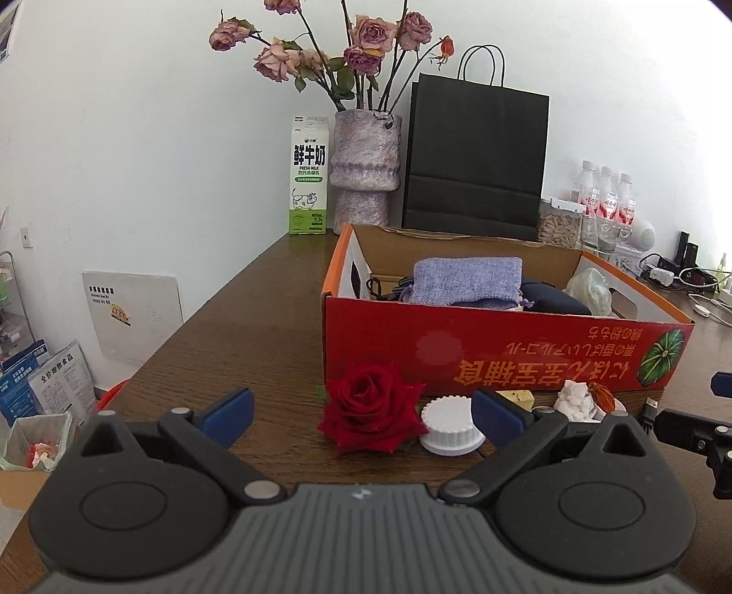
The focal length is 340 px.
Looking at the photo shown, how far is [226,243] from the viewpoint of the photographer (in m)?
0.768

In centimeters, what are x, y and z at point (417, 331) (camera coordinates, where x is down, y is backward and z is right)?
(1.5, -20.2, 3.2)

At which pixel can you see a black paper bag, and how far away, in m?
[474,156], 0.549 m

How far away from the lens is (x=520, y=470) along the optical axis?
0.214ft

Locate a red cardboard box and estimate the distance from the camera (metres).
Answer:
(481, 361), 0.210 metres

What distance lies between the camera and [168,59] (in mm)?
578

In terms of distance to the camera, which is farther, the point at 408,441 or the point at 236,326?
the point at 236,326

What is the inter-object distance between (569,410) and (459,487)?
0.185 meters

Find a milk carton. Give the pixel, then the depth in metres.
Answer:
(310, 176), 0.601 metres

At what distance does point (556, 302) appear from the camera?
28.9cm

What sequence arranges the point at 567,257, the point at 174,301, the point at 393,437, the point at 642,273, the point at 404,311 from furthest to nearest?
the point at 174,301 > the point at 642,273 > the point at 567,257 > the point at 404,311 > the point at 393,437

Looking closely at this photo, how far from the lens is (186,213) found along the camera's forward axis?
2.438 ft

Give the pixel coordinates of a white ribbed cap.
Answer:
[451, 425]

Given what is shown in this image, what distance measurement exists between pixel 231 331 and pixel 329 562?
0.922ft

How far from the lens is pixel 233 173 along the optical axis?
0.698 m

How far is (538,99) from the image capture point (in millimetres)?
480

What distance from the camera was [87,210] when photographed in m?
0.752

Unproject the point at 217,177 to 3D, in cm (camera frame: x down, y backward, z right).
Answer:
(-29.9, -70.3, -33.7)

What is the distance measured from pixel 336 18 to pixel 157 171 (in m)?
0.562

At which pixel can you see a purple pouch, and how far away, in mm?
(467, 279), 265 mm

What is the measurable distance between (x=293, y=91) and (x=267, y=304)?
0.530 metres

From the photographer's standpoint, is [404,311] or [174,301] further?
[174,301]
